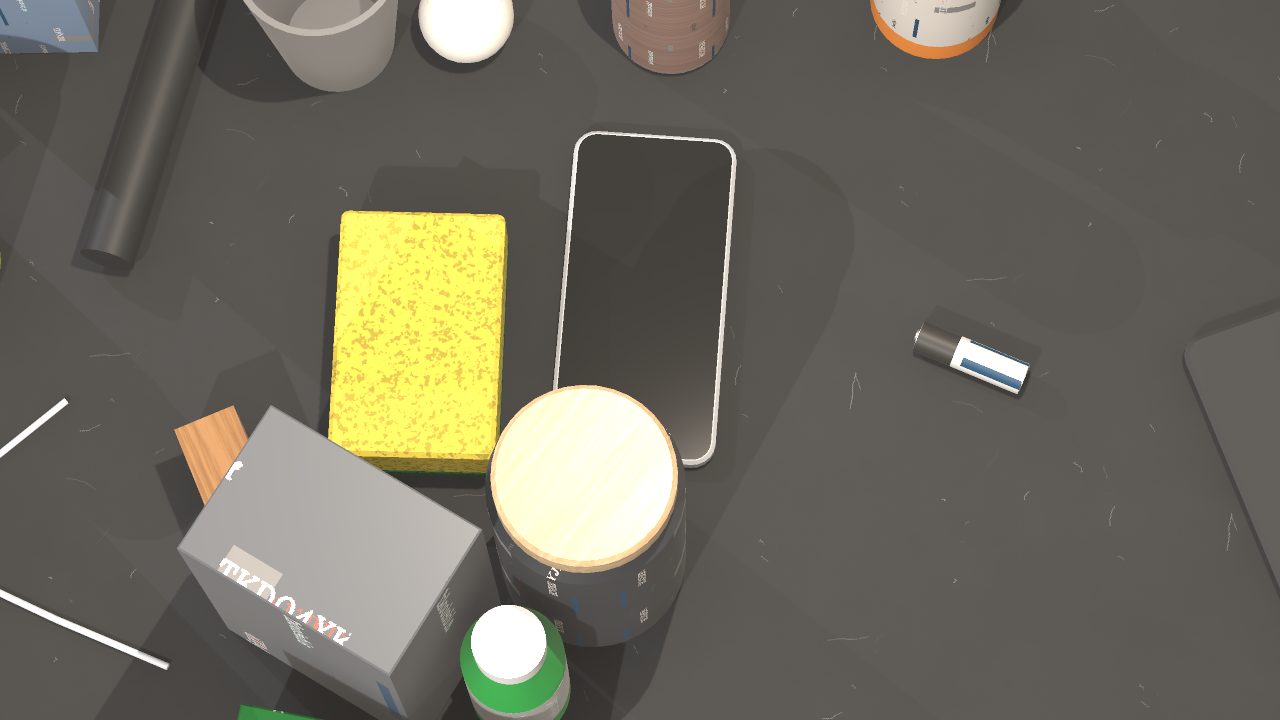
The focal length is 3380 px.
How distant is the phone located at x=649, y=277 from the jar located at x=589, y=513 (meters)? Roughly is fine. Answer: 0.2 m
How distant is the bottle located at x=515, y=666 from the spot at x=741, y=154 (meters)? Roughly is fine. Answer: 0.3 m
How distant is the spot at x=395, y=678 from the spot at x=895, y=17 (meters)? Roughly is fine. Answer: 0.4 m
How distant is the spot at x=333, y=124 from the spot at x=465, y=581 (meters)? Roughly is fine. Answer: 0.3 m
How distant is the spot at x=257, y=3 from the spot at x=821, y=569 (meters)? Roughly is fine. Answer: 0.3 m
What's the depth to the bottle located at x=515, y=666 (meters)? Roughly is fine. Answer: 1.4 m
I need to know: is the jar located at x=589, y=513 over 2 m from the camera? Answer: no
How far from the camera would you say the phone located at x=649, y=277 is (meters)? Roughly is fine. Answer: 1.5 m
